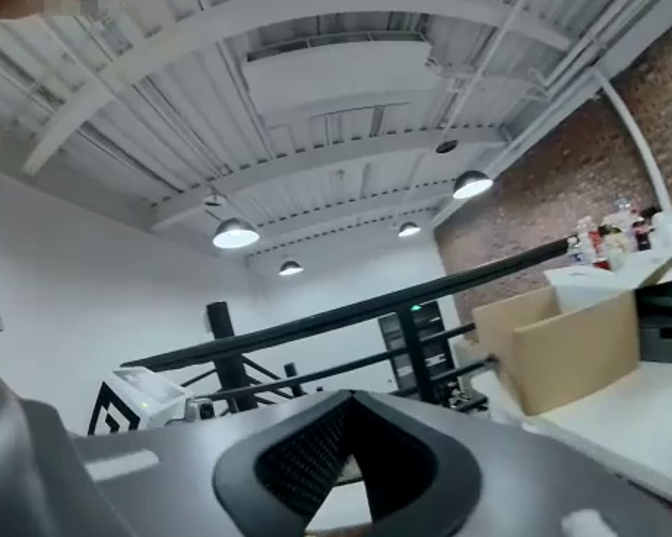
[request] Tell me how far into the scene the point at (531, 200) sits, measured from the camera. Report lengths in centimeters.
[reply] ~270 cm
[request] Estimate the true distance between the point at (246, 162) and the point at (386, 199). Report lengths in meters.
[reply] ~3.03 m
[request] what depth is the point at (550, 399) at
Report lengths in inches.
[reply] ~8 in
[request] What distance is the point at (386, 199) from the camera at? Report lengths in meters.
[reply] ~4.69 m
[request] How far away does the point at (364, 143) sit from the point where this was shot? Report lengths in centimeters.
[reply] ~277 cm
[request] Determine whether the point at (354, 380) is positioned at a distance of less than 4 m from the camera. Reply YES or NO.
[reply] NO
